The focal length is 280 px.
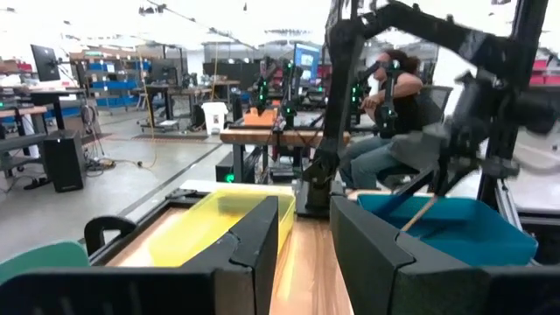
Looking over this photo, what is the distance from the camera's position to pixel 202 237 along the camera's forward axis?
1.839ft

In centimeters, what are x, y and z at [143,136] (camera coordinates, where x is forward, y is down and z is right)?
(514.6, -41.6, -251.4)

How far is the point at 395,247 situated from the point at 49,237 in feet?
8.769

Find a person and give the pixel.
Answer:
[409, 110]

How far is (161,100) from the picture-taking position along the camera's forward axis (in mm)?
5393

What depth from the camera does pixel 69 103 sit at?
371.5cm

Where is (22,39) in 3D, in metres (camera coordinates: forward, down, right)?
(4.428, -1.890, -4.090)

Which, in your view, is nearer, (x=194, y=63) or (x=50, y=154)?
(x=50, y=154)

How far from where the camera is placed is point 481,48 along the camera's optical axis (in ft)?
1.424

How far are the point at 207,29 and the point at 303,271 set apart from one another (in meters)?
5.273

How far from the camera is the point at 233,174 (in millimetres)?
2017

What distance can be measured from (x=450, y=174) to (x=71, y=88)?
164.52 inches

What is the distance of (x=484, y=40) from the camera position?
1.413ft

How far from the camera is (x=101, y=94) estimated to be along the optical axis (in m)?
5.311

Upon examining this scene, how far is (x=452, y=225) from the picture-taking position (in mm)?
600

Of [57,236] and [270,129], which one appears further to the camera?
[57,236]

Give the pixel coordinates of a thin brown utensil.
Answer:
(420,213)

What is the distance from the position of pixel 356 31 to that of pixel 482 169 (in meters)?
0.317
